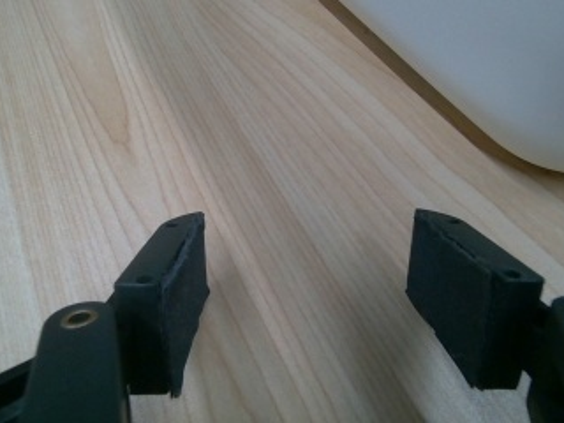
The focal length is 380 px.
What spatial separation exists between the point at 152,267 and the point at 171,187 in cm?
6.3

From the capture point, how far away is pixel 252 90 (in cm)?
14.8

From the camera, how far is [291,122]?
0.14 metres

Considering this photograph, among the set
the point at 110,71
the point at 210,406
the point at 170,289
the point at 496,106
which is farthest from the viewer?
the point at 110,71

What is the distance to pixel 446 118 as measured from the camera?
141mm

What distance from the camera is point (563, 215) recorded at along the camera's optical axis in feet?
0.39

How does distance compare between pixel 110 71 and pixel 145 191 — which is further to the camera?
pixel 110 71

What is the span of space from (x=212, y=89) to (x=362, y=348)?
10.8cm

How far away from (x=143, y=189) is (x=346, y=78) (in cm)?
8.8

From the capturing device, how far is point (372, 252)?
113 mm

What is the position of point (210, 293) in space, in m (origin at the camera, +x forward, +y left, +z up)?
(0.107, 0.020, -0.023)

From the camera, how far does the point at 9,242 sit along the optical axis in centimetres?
11.4

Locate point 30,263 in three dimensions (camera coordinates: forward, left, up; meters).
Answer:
(0.111, 0.074, -0.015)

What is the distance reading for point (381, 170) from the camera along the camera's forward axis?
0.422 feet

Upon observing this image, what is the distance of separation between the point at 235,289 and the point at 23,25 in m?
0.16

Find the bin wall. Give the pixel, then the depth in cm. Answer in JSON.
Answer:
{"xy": [520, 71], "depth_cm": 10.5}

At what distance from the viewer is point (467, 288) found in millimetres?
70

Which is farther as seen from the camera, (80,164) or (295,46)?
(295,46)
